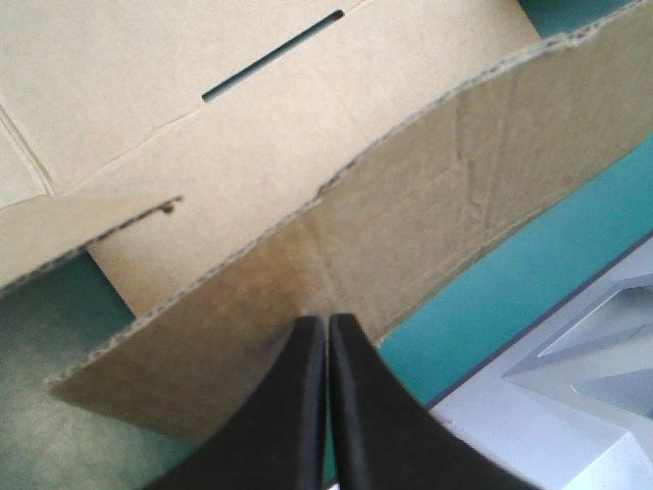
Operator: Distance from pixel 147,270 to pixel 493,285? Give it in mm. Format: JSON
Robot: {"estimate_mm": 125}
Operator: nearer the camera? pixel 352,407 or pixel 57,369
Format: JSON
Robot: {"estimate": "pixel 352,407"}
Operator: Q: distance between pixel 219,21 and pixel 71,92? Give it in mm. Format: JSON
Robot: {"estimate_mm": 57}
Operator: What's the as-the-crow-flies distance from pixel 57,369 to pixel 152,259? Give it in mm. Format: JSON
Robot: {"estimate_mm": 46}
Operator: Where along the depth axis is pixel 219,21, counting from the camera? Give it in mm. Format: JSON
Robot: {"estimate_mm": 183}
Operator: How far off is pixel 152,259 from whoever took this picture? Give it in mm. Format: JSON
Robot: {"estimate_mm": 176}
